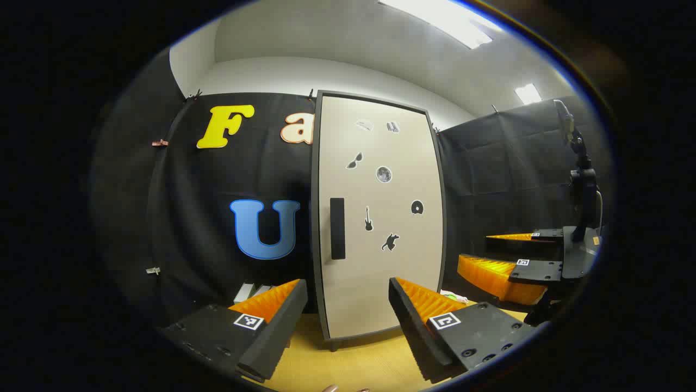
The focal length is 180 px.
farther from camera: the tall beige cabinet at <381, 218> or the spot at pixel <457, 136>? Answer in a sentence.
Measured from the camera, the farther of the tall beige cabinet at <381, 218> and the spot at pixel <457, 136> is the spot at pixel <457, 136>.
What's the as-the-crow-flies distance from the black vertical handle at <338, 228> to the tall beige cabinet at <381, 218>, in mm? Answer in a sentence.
The segment joining the black vertical handle at <338, 228> and the tall beige cabinet at <381, 218> has a length of 118 mm.
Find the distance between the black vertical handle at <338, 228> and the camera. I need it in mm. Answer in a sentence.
Measured from the camera, the black vertical handle at <338, 228> is 371 mm away.
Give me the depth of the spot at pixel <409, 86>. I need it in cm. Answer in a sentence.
Along the camera's viewing axis, the spot at pixel <409, 86> is 133.5 cm out.
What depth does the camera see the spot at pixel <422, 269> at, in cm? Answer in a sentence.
From where the picture was taken, the spot at pixel <422, 269> is about 43.1 cm away.
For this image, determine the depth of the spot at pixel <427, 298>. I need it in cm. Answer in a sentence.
Relative to the camera, the spot at pixel <427, 298> sits at a depth of 9.7 cm.
